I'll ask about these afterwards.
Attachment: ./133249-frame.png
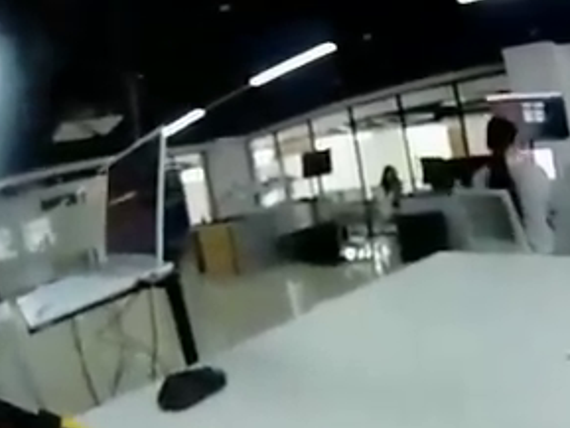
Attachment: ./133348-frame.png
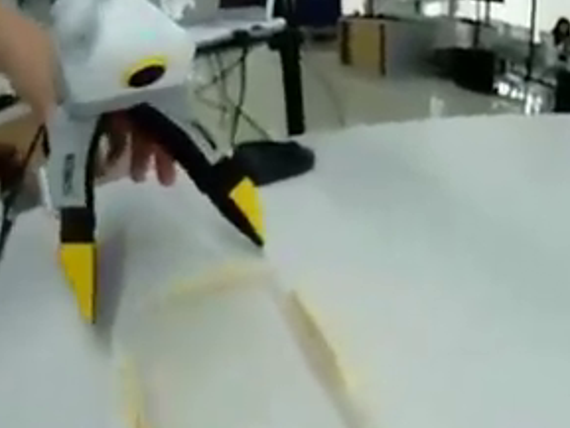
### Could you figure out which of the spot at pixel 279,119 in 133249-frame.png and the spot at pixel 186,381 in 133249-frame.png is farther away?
spot at pixel 279,119 in 133249-frame.png

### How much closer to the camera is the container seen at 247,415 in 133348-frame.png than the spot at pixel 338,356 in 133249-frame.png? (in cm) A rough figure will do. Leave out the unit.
38

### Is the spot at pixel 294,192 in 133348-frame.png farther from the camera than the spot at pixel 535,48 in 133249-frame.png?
no

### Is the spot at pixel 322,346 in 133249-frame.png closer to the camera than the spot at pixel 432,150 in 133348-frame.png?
no

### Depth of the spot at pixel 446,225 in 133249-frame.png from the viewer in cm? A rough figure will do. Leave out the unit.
433

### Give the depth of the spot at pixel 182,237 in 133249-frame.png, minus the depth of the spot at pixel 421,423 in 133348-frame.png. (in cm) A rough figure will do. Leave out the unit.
544

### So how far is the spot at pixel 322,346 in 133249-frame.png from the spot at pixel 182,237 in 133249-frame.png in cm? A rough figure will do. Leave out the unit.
522

